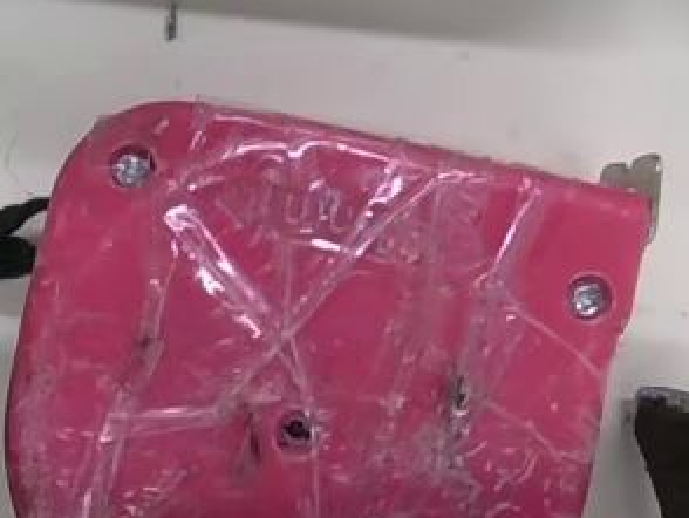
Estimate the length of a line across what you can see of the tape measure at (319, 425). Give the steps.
True size ≈ 5.6 cm
Edge pixels: (14, 356), (586, 486)
Size in pixels = √((586 − 14)² + (486 − 356)²) = 587 px
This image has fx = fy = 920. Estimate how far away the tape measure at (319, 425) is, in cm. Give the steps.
Distance = focal length × true size ÷ size in pixels = 920 × 5.6 ÷ 587 = 8.8 cm
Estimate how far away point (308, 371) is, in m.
0.086
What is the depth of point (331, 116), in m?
0.102
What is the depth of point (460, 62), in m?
0.104
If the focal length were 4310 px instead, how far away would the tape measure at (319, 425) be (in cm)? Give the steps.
Distance = focal length × true size ÷ size in pixels = 4310 × 5.6 ÷ 587 = 41.1 cm
